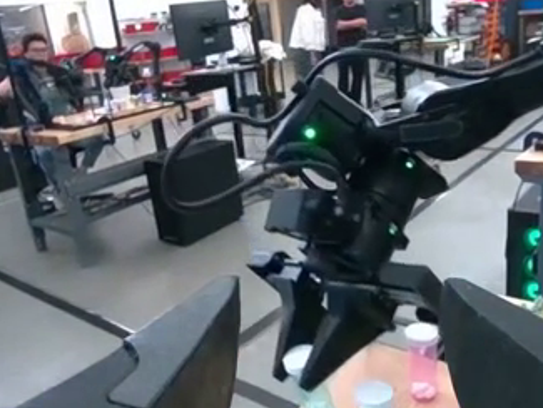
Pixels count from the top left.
Of the spot at pixel (243, 311) and the spot at pixel (436, 37), is the latter farther from the camera?
yes
in the picture how much farther away the spot at pixel (62, 358) is than the spot at pixel (505, 351)
234 cm
What is the distance between the camera and the spot at pixel (229, 208)?
372 cm
Estimate, in the real 3D scene, the distance from the spot at pixel (436, 37) to the spot at pixel (44, 184).
376 cm
